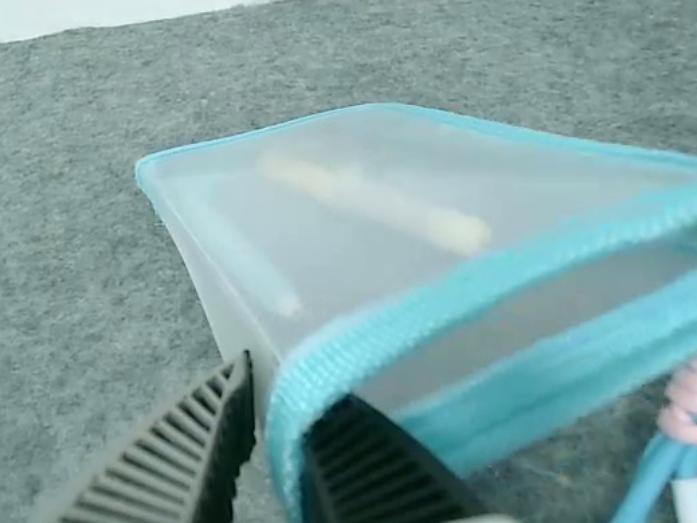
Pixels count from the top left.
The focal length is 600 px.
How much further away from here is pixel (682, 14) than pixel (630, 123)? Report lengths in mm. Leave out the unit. 63
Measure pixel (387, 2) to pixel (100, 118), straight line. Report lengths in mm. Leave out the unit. 196
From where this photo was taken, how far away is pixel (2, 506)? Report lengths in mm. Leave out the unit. 190
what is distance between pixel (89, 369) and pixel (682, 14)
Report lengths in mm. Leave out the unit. 373
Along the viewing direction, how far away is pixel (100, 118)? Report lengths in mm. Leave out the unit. 326
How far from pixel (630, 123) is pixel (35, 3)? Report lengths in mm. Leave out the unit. 355
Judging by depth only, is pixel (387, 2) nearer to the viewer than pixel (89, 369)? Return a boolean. False
